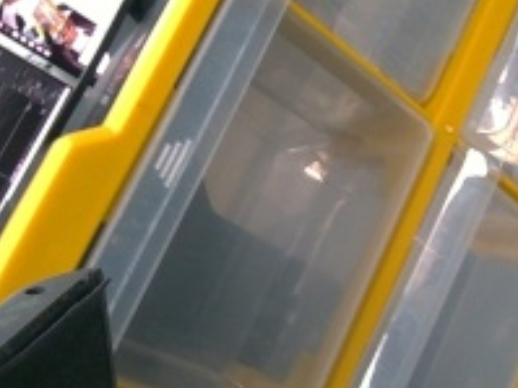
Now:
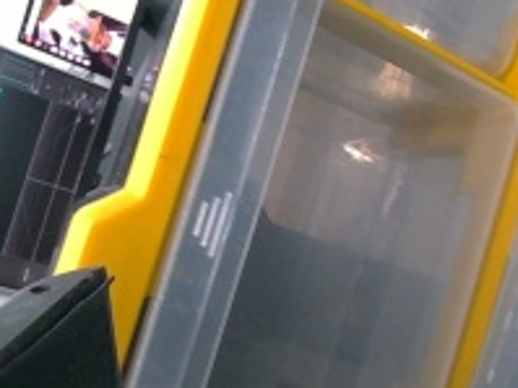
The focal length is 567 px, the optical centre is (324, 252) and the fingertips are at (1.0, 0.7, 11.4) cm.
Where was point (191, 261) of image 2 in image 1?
[150, 188]
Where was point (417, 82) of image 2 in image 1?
[356, 98]
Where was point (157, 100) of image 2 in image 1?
[141, 62]
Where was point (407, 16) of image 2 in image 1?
[360, 48]
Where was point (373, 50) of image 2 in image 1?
[325, 66]
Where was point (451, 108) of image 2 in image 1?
[380, 125]
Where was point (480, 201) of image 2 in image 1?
[388, 204]
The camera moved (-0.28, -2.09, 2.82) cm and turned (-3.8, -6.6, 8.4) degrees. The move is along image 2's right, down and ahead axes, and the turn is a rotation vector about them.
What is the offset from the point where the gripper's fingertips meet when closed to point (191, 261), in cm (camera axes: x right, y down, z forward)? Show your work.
Same point in image 1: (150, 188)
Lens distortion: small
With the camera's turn undone = (150, 188) rotated by (3.8, 6.6, -8.4) degrees = (208, 173)
Disparity in y = 173 - 261 = -88 px
Pixels from centre = 173 - 252 = -79 px
Depth = (focal length * move down - pixels from centre * move ahead) / disparity = (567 * (-2.09) - (-79) * 2.82) / (-88) = (-1185.03 - (-222.78)) / (-88) = -962.25 / (-88) = 10.9 cm
Right of the camera = (x - centre x) * depth / focal length = (191 - 324) * 10.9 / 567 = -2.6 cm
Down from the camera = (y - centre y) * depth / focal length = (261 - 252) * 10.9 / 567 = 0.2 cm
Offset = (right, down, depth) - fingertips = (-2.6, 0.2, 10.9) - (1.0, 0.7, 11.4) = (-3.6, -0.5, -0.5) cm
Between the fingers? maybe
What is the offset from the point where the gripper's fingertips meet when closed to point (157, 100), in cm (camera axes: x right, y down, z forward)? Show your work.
Same point in image 1: (141, 62)
Lens distortion: small
With the camera's turn undone = (141, 62) rotated by (3.8, 6.6, -8.4) degrees = (179, 50)
Disparity in y = 50 - 100 = -50 px
Pixels from centre = 50 - 252 = -202 px
Depth = (focal length * move down - pixels from centre * move ahead) / disparity = (567 * (-2.09) - (-202) * 2.82) / (-50) = (-1185.03 - (-569.64)) / (-50) = -615.39 / (-50) = 12.3 cm
Right of the camera = (x - centre x) * depth / focal length = (157 - 324) * 12.3 / 567 = -3.6 cm
Down from the camera = (y - centre y) * depth / focal length = (100 - 252) * 12.3 / 567 = -3.3 cm
Offset = (right, down, depth) - fingertips = (-3.6, -3.3, 12.3) - (1.0, 0.7, 11.4) = (-4.6, -4.0, 0.9) cm
Between the fingers? no
